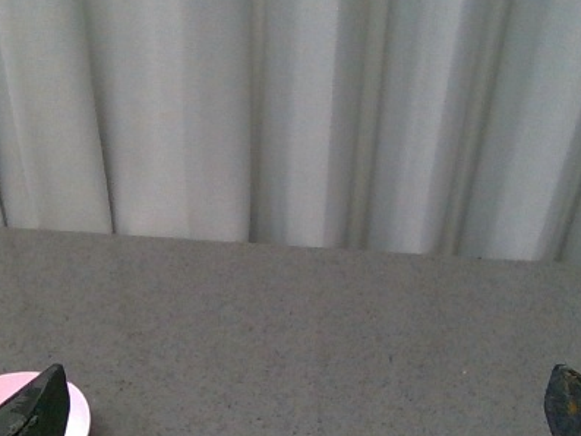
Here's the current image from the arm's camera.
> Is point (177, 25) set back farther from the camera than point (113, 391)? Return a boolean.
True
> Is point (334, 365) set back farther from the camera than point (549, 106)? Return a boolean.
False
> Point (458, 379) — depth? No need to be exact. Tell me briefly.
Judging by eye, point (458, 379) is 0.52 metres from the camera.
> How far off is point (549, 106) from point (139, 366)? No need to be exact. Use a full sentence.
The segment joining point (139, 366) and point (549, 106) has a length of 0.50 metres.
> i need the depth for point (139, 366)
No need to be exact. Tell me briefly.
Looking through the camera, point (139, 366) is about 0.52 metres away.
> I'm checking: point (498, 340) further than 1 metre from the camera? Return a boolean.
False
